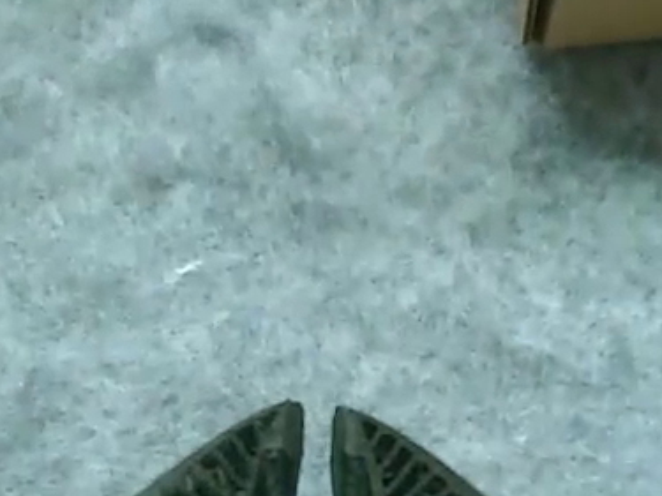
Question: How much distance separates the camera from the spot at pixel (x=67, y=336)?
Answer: 15.1 centimeters

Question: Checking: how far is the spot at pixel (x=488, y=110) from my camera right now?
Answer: 14.7 centimeters

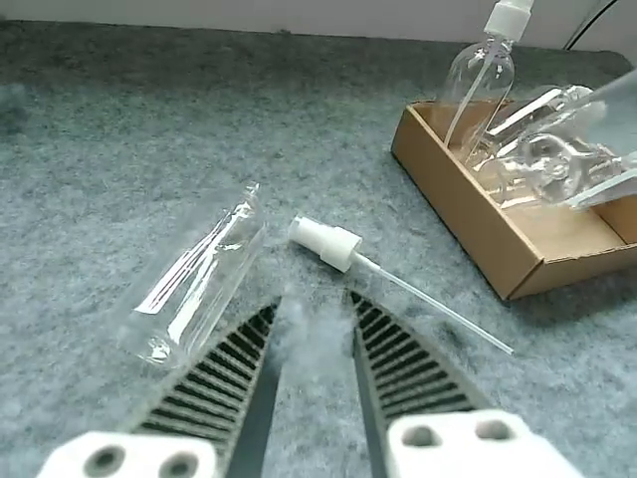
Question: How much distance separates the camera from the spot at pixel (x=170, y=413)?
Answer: 8.8 centimeters

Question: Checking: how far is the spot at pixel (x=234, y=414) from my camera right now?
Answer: 9.0 centimeters

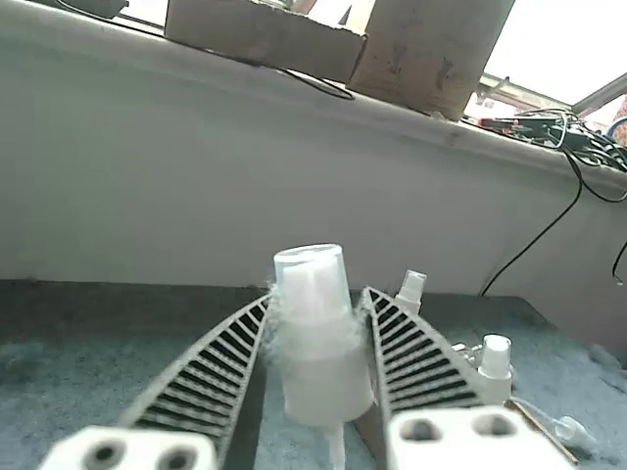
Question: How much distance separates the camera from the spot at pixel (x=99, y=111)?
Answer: 42.0 centimeters

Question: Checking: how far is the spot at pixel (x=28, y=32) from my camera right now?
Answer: 37.2 centimeters

